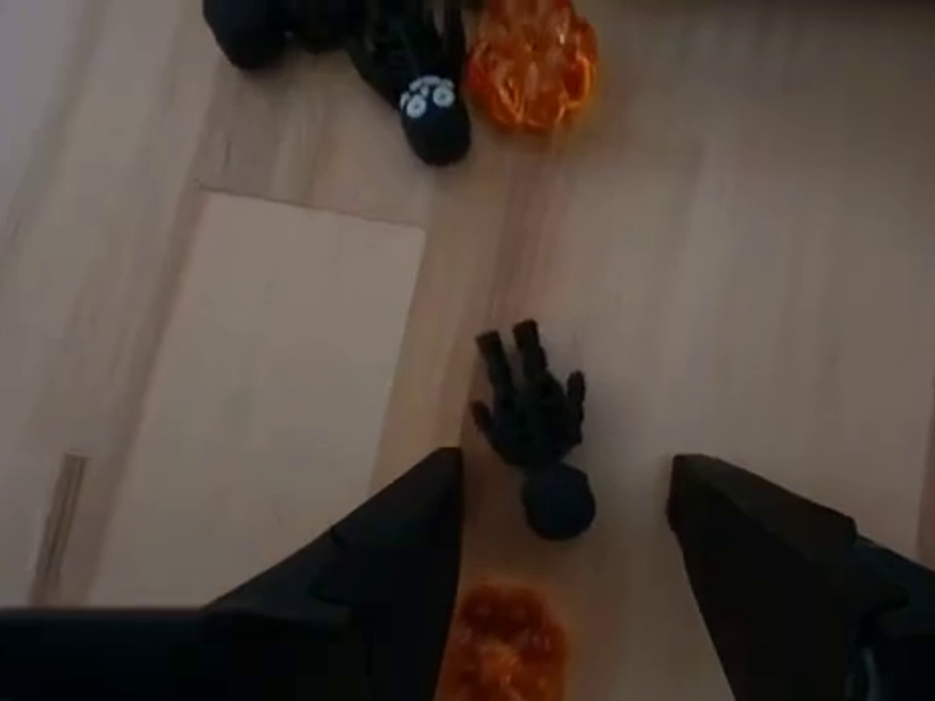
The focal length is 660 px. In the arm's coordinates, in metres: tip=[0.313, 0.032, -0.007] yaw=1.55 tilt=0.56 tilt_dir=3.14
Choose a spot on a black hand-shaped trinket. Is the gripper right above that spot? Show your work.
Black hand-shaped trinket: pixel (537, 419)
Going straight down, the gripper lands at: (586, 482)
Offset right in the image ≈ -0.008 m
Offset up in the image ≈ 0.010 m
Image right, in the arm's axes = (cos(yaw), sin(yaw)) = (cos(1.55), sin(1.55)) = (0.021, 1.000)
Image up, in the arm's axes = (-sin(yaw), cos(yaw)) = (-1.000, 0.021)
Move = offset right · image right + offset up · image up = -0.008 · (0.021, 1.000) + 0.010 · (-1.000, 0.021) = (-0.010, -0.008) m
Goal = tip + move = (0.313, 0.032) + (-0.010, -0.008) = (0.303, 0.024) m
Length of the move = √((-0.010)² + (-0.008)²) = 0.013 m
Lined up (within 0.02 m)? 0.013 < 0.02, so yes
